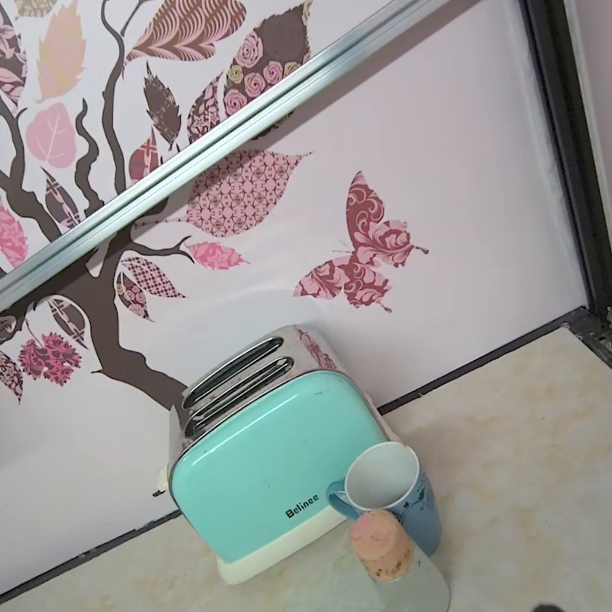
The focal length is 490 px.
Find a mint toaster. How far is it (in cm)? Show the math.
Position in the image: (275, 422)
Edges: (179, 507), (361, 392)
Size in the image = sqrt((361 - 179)^2 + (507 - 392)^2) = 215 px
Physical size: about 24.2 cm
Depth = focal length * physical size / size in the image = 490 * 24.2 / 215 = 55.2 cm
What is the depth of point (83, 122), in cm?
55.8
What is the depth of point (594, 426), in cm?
54.1
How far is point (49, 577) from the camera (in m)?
0.891
